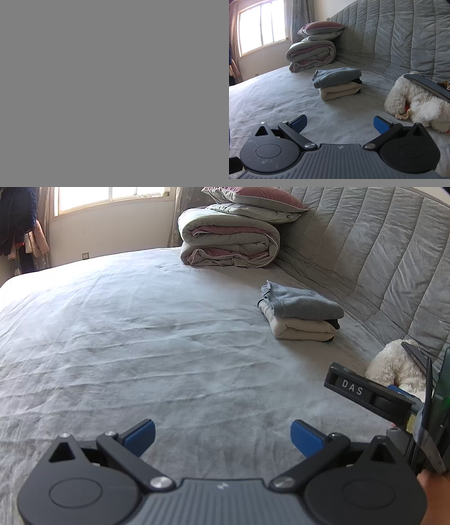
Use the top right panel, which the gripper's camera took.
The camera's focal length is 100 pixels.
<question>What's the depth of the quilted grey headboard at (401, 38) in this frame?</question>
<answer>Approximately 46.6 cm.</answer>
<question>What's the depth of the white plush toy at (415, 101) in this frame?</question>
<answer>Approximately 26.0 cm.</answer>
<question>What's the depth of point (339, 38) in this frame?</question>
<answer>Approximately 101.2 cm.</answer>
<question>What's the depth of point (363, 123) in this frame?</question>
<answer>Approximately 27.5 cm.</answer>
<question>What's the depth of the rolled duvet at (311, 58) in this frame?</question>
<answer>Approximately 92.5 cm.</answer>
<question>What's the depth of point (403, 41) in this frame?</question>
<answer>Approximately 46.4 cm.</answer>
